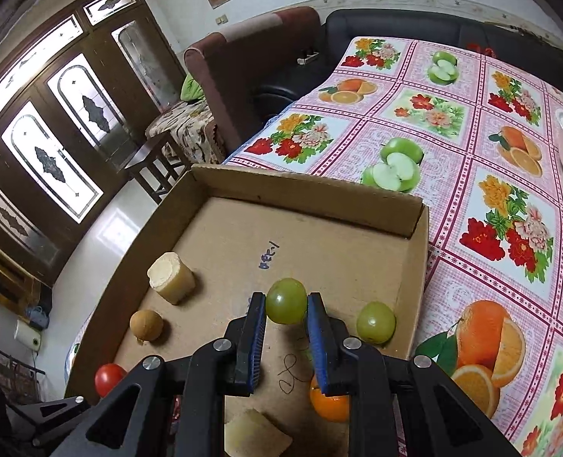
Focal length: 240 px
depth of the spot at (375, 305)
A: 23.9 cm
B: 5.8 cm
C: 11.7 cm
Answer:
C: 11.7 cm
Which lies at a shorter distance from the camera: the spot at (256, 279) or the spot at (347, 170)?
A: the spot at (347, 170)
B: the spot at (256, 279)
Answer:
B: the spot at (256, 279)
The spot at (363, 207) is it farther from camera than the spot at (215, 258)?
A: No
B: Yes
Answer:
A: No
